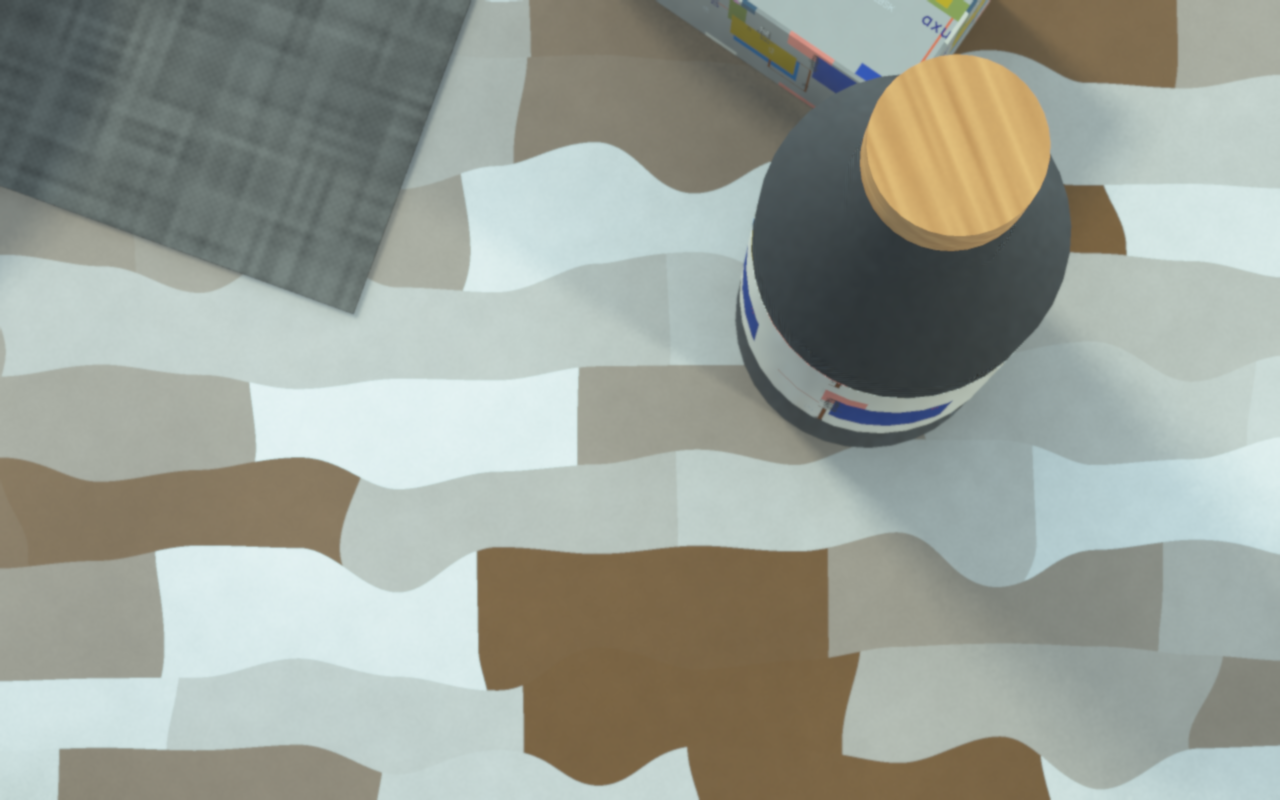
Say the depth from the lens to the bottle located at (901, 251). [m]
Close to 0.59 m.

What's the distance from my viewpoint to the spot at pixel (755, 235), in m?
I'd say 0.66 m.

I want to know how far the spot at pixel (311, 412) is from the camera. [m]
It's roughly 0.79 m from the lens.

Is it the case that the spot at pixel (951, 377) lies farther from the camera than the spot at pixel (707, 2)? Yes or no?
No

